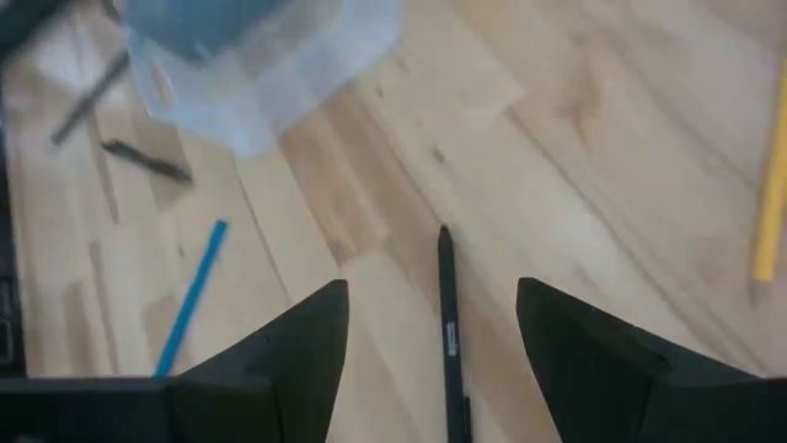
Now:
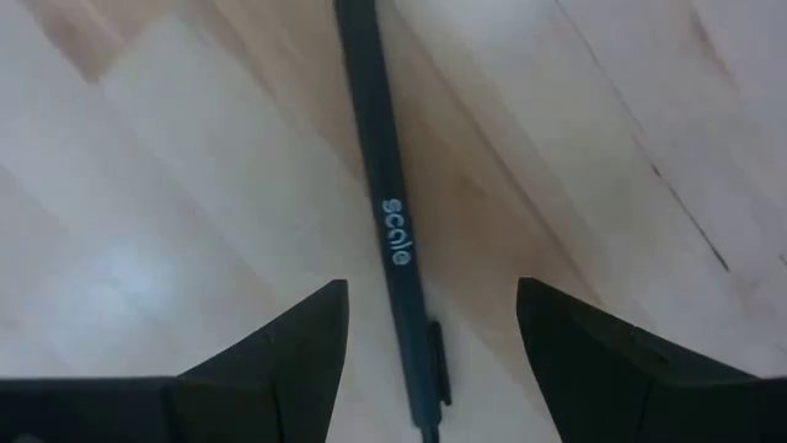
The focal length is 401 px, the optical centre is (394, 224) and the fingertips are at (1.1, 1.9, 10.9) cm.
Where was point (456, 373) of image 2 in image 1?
[477, 436]
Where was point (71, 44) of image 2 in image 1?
[336, 250]
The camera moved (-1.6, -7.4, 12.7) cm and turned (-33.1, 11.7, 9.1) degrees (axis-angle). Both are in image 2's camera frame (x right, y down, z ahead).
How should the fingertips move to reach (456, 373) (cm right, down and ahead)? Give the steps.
Same point in image 1: (477, 436)
Lens distortion: small
With the camera's turn undone = (477, 436) rotated by (33.1, -11.7, -9.1) degrees = (399, 178)
Parallax in y = 178 − 373 = -195 px
Pixels from centre = 178 − 224 = -46 px
Depth = (focal length × move down − pixels from centre × move ahead) / parallax = (401 × (-7.4) − (-46) × 12.7) / (-195) = (-2967.4 − (-584.2)) / (-195) = -2383.2 / (-195) = 12.2 cm
Right of the camera = (x − centre x) × depth / focal length = (456 − 394) × 12.2 / 401 = 1.9 cm
Down from the camera = (y − centre y) × depth / focal length = (373 − 224) × 12.2 / 401 = 4.5 cm
Offset = (right, down, depth) − fingertips = (1.9, 4.5, 12.2) − (1.1, 1.9, 10.9) = (0.8, 2.6, 1.3) cm
Would closing now pinch that exact spot? no
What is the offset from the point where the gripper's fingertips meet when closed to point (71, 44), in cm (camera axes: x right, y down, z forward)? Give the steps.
Same point in image 1: (336, 250)
Lens distortion: small
With the camera's turn undone = (336, 250) rotated by (33.1, -11.7, -9.1) degrees = (216, 12)
Parallax in x = 216 − 71 = 145 px
Pixels from centre = 216 − 394 = -178 px
Depth = (focal length × move right − pixels from centre × move ahead) / parallax = (401 × (-1.6) − (-178) × 12.7) / 145 = (-641.6 − (-2260.6)) / 145 = 1619 / 145 = 11.2 cm
Right of the camera ≈ -9.2 cm
Down from the camera ≈ -5.1 cm
Offset = (right, down, depth) − fingertips = (-9.2, -5.1, 11.2) − (1.1, 1.9, 10.9) = (-10.3, -7.0, 0.3) cm
Would closing now pinch that exact spot? no
